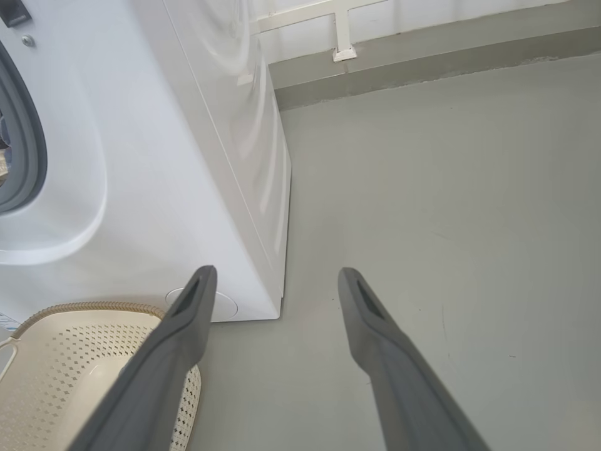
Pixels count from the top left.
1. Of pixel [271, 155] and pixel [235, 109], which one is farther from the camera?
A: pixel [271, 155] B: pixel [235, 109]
A
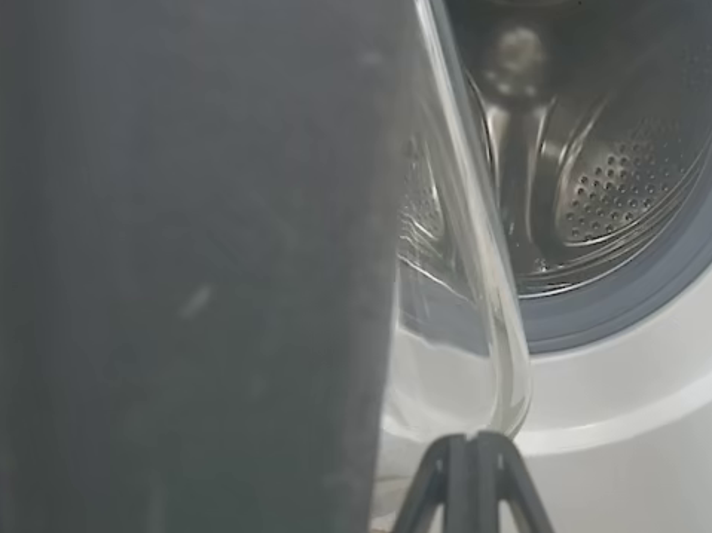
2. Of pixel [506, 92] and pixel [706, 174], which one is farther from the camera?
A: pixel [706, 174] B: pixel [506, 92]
B
